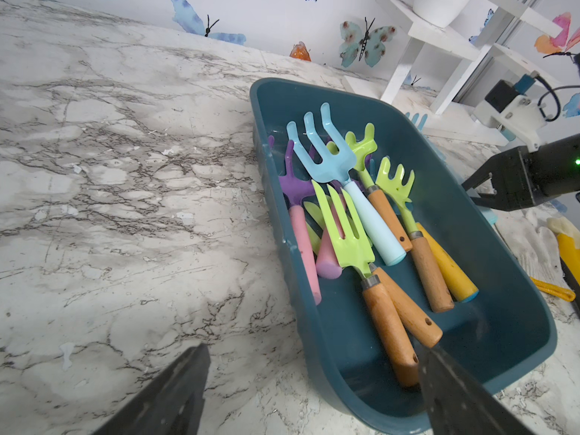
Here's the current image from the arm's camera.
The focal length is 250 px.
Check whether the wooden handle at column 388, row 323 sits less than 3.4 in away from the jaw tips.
no
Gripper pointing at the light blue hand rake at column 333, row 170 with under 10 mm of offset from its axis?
no
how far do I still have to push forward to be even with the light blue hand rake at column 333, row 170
approximately 9.5 in
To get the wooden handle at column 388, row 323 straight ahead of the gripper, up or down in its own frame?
down
